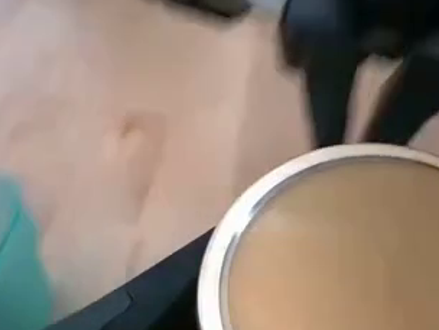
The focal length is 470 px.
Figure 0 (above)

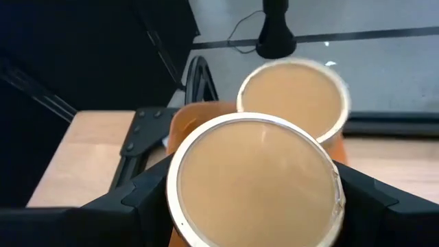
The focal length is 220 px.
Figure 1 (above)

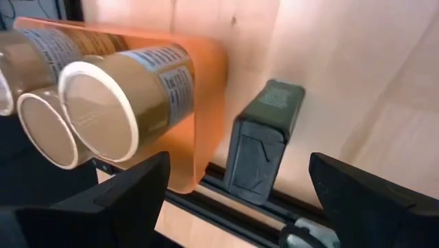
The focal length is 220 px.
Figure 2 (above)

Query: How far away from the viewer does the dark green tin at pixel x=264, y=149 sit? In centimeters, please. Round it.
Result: 12
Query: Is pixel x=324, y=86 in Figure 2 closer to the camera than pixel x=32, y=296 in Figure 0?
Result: Yep
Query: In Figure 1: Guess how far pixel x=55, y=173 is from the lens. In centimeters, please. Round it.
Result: 26
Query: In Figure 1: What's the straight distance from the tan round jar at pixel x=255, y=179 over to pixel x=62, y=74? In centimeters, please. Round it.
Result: 85
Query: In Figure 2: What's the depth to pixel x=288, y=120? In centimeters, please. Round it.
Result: 12
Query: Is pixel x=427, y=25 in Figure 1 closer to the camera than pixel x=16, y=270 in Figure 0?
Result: Nope
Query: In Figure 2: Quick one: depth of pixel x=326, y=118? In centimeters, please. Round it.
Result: 18
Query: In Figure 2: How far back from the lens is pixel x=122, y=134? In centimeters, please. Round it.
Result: 12
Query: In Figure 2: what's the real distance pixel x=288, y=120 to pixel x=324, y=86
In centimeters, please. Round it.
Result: 7
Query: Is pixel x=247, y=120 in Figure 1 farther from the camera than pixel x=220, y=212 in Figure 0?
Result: Nope
